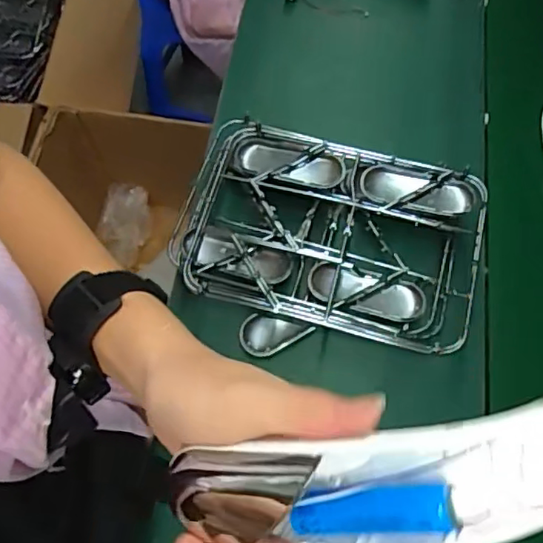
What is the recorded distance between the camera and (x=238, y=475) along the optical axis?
0.243 m

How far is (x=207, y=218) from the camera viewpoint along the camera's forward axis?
72.9 cm

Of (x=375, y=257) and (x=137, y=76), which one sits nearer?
(x=375, y=257)

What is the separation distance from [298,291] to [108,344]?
39.3 centimetres

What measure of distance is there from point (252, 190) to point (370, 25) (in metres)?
0.399

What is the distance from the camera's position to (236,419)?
0.804ft

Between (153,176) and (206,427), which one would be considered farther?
(153,176)

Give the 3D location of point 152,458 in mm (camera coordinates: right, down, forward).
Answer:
(-99, 157, 500)

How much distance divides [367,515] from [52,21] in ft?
5.018

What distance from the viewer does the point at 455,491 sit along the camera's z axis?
0.234 meters

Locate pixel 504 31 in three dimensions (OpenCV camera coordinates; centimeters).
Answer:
(47.6, -48.9, 114.0)

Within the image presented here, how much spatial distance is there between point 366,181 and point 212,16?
0.617 metres

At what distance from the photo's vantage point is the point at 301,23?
0.930 metres

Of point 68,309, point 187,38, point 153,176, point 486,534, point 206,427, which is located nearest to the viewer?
point 486,534

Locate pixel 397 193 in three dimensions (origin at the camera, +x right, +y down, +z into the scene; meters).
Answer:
(0.158, -0.097, 0.715)

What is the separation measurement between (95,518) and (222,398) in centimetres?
22.7

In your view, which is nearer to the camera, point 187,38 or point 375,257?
point 375,257

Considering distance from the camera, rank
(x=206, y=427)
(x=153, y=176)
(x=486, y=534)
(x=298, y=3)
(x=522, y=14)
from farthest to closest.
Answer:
(x=153, y=176), (x=522, y=14), (x=298, y=3), (x=206, y=427), (x=486, y=534)

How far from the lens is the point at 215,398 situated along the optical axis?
9.73 inches

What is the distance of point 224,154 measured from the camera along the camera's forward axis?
2.475ft

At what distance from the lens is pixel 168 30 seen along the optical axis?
4.436ft

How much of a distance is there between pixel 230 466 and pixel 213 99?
1.803 meters

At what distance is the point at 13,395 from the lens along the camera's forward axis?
0.826 ft
